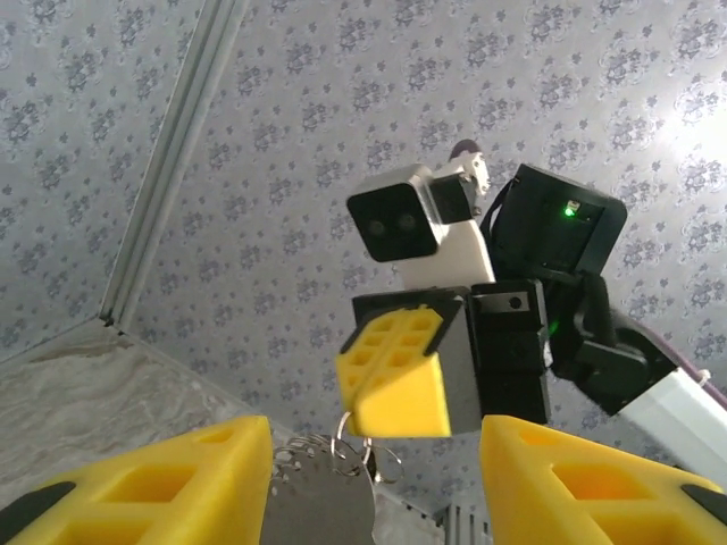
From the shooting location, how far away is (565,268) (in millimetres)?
281

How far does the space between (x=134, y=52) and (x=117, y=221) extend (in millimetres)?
278

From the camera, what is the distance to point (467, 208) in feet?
0.703

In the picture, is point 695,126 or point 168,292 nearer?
point 695,126

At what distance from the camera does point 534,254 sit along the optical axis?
0.274m

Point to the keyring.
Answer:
(354, 450)

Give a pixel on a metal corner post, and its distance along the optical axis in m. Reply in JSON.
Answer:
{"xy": [170, 160], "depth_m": 0.727}

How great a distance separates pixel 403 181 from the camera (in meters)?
0.210

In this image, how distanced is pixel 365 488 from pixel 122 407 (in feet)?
2.063

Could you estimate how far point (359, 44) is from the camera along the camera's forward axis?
25.25 inches

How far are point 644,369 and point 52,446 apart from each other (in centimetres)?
66.5

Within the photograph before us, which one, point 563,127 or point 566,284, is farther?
point 563,127

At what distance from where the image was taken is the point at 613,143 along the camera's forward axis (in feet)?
2.015

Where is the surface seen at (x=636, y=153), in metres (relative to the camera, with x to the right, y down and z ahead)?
(0.372, -0.166, 0.613)

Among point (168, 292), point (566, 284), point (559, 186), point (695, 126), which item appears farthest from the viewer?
point (168, 292)

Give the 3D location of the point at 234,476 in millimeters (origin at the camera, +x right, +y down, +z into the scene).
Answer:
(-22, 33, 72)

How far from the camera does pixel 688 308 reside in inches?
25.95

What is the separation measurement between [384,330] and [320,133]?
1.772 feet

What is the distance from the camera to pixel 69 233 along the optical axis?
0.635 metres
